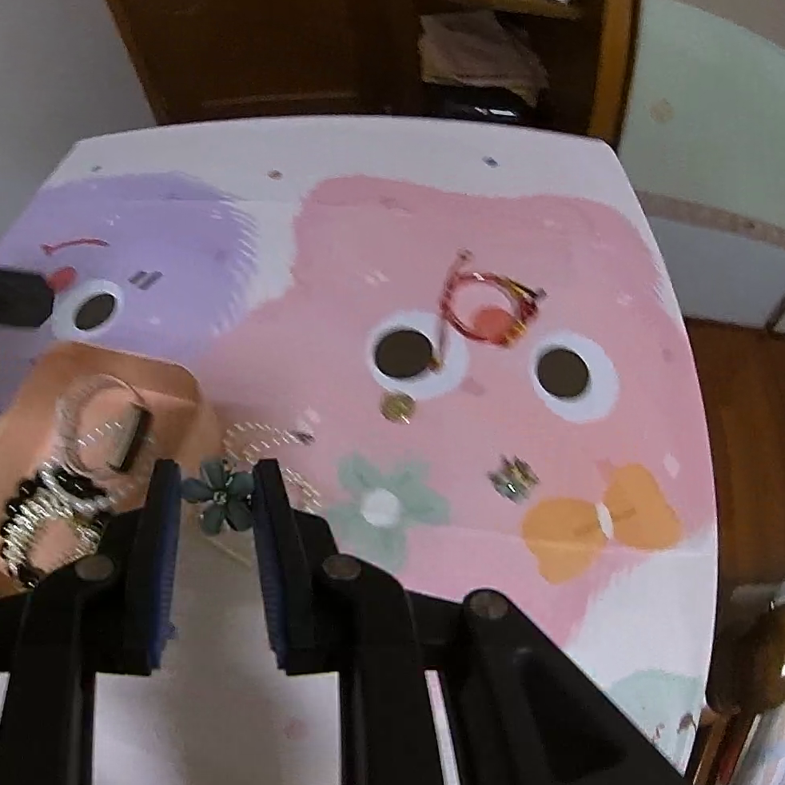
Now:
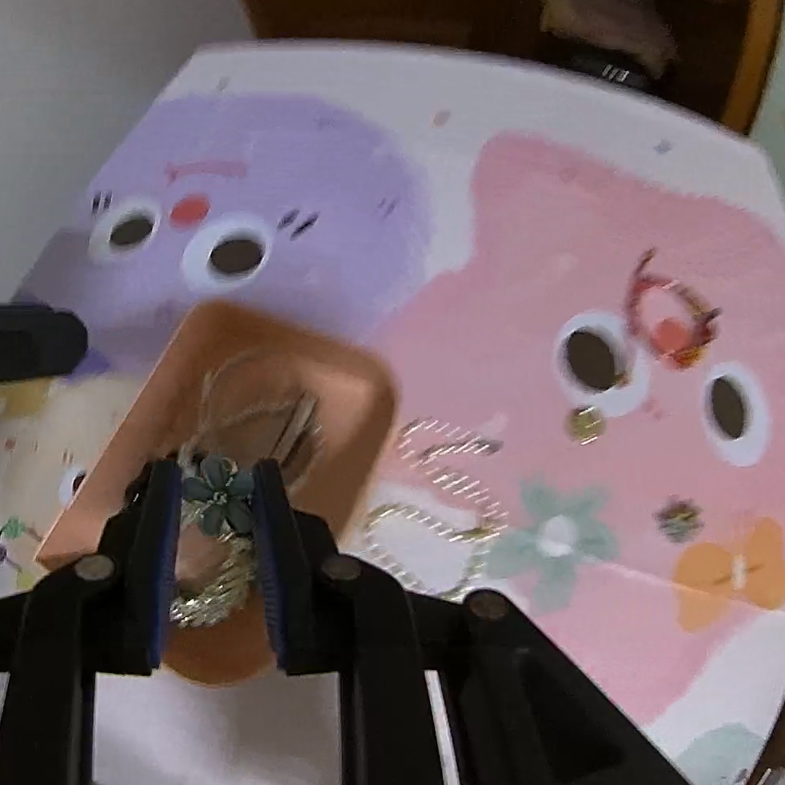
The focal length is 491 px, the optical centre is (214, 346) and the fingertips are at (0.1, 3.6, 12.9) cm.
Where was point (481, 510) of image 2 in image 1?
[299, 492]
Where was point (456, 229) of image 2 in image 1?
[279, 264]
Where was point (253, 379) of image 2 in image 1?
[101, 405]
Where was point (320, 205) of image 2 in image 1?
[165, 262]
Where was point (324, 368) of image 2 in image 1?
[158, 389]
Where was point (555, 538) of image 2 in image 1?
[378, 510]
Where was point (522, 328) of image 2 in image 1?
[334, 336]
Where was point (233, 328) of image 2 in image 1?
[88, 367]
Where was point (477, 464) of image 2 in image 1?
[290, 454]
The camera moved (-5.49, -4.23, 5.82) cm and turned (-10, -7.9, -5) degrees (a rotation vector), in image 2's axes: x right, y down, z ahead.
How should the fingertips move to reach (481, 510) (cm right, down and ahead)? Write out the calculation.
Match in image 1: (299, 492)
Lens distortion: too large to triangulate
Estimated depth ≈ 21.4 cm
Right of the camera ≈ 13.7 cm
Down from the camera ≈ 8.4 cm
Offset = (right, down, depth) - fingertips = (13.7, 8.4, 21.4) - (0.1, 3.6, 12.9) = (13.6, 4.8, 8.5) cm
Would the fingertips close on that exact spot? no
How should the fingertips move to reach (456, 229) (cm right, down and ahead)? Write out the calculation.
Match in image 1: (279, 264)
Lens distortion: too large to triangulate
Estimated depth ≈ 29.5 cm
Right of the camera ≈ 16.3 cm
Down from the camera ≈ -7.8 cm
Offset = (right, down, depth) - fingertips = (16.3, -7.8, 29.5) - (0.1, 3.6, 12.9) = (16.2, -11.4, 16.6) cm
Would the fingertips close on that exact spot? no
